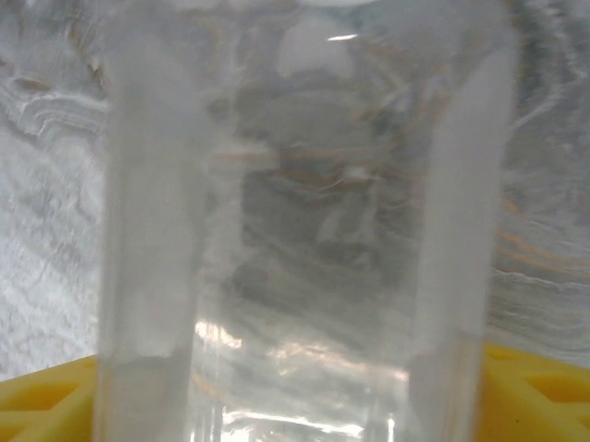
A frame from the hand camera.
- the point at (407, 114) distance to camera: 3.8 inches
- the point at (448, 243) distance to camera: 3.9 inches
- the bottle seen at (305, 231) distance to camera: 4.2 inches
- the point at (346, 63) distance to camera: 3.9 inches
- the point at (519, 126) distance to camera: 3.6 inches
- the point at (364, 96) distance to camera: 3.9 inches
